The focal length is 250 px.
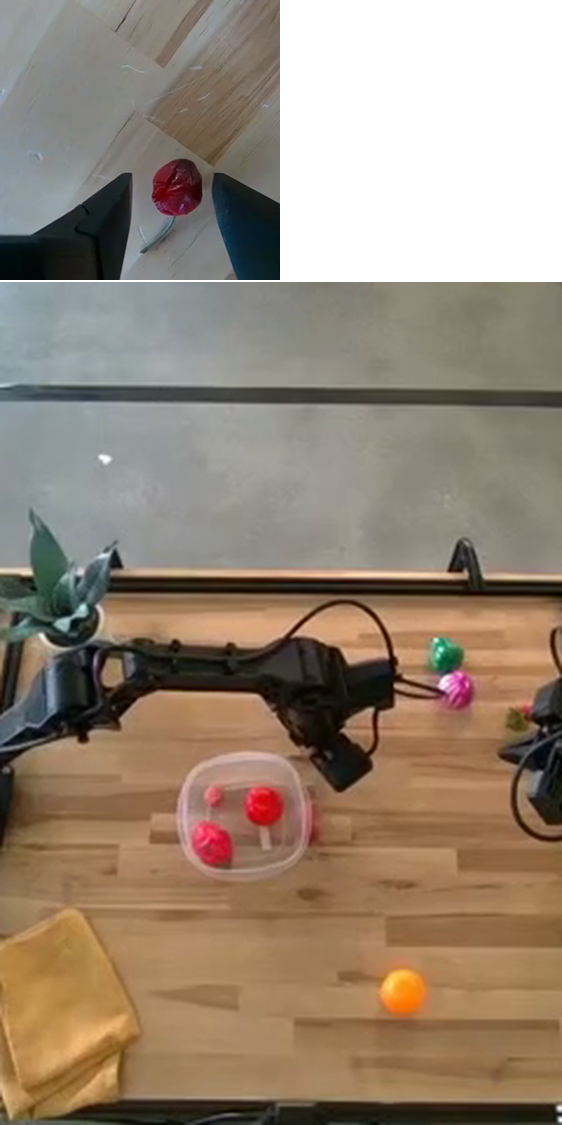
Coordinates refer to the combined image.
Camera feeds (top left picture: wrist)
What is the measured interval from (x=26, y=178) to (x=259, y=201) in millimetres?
99

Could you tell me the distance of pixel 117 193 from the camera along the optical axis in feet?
0.272

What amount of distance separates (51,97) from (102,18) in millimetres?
39

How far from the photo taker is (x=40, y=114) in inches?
4.40

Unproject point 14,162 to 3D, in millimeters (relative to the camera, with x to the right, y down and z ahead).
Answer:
(-57, 10, 117)

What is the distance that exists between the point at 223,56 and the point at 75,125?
70mm

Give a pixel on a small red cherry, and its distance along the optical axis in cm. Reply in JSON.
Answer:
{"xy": [176, 187], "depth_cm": 10.4}

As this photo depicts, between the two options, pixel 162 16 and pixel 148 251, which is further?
pixel 148 251

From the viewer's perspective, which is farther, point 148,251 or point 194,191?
point 148,251

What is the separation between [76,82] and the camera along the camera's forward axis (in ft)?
0.354

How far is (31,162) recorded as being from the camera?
0.382ft

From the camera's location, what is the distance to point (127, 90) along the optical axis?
0.108 m

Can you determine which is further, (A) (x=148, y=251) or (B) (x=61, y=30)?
(A) (x=148, y=251)

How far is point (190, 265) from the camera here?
0.420ft

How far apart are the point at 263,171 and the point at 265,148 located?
0.036 ft

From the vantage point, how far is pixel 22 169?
0.118 m

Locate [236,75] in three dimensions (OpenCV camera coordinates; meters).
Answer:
(0.041, -0.027, 0.105)

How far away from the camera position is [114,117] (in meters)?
0.111
